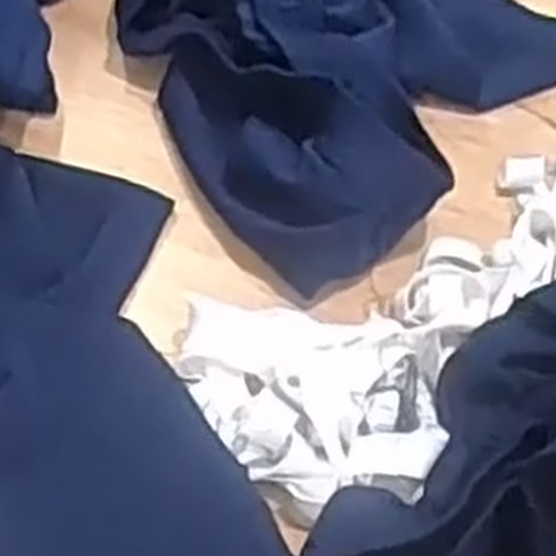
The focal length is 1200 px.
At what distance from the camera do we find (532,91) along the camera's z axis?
0.83 m

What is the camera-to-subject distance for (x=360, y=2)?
2.672ft

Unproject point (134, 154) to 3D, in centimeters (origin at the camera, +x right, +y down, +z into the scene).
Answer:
(-9.0, -7.6, 76.9)

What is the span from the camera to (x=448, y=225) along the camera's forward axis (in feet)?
2.46

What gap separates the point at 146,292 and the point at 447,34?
0.28 m

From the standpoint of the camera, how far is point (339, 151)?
27.44 inches

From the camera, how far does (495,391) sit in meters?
0.61

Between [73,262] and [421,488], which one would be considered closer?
[421,488]

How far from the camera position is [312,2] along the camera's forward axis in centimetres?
81.2

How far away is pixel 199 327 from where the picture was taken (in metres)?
0.65

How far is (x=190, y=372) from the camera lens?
636 mm

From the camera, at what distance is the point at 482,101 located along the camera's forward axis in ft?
2.67

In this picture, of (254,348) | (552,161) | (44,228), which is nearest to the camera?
(254,348)

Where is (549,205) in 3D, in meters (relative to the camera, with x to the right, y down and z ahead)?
(0.169, -0.044, 0.757)

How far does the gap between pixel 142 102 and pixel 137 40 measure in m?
0.04

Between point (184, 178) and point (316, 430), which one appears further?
point (184, 178)

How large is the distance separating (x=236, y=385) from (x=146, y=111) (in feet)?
0.79

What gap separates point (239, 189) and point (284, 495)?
0.22 metres

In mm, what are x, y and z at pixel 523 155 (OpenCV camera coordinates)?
(153, -75, 760)

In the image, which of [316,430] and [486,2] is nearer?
[316,430]

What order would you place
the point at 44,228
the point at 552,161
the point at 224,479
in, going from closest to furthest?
the point at 224,479 → the point at 44,228 → the point at 552,161

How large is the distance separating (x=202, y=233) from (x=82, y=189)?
0.08m

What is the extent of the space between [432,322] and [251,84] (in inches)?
8.24
